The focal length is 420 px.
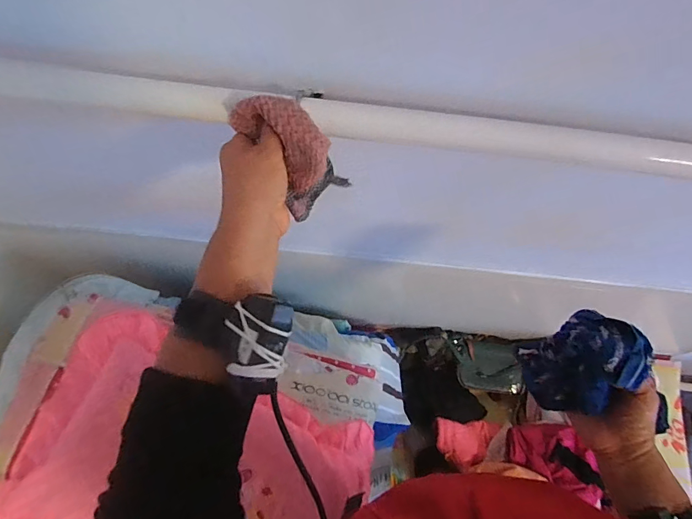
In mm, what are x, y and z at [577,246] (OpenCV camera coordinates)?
(583, -34, 1024)

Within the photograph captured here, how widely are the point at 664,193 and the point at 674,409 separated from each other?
2.743ft

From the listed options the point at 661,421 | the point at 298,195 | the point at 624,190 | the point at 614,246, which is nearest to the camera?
the point at 298,195

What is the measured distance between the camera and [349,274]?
117.8cm

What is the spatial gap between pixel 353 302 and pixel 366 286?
0.060 meters

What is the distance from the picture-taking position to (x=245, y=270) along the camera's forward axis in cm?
32.9

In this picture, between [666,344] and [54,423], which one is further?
[666,344]

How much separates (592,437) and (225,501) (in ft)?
1.173

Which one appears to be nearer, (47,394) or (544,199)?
(47,394)

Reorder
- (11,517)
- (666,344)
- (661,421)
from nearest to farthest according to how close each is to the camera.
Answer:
1. (11,517)
2. (661,421)
3. (666,344)

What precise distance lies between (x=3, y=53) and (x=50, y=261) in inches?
19.02

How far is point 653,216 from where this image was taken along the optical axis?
83.5 cm

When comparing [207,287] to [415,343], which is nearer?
[207,287]

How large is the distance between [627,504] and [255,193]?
45.9 centimetres

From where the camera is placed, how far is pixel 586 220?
96.8 cm

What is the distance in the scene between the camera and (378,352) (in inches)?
37.42

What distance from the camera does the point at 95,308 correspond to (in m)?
0.794

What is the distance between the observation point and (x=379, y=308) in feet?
4.028

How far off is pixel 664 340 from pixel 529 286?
479 millimetres

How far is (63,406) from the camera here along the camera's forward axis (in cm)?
72.1

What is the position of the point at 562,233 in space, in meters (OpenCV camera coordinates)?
(0.547, -0.066, 1.029)

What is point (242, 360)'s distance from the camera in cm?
30.1

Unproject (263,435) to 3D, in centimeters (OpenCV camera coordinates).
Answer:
(-13.7, 29.7, 72.6)
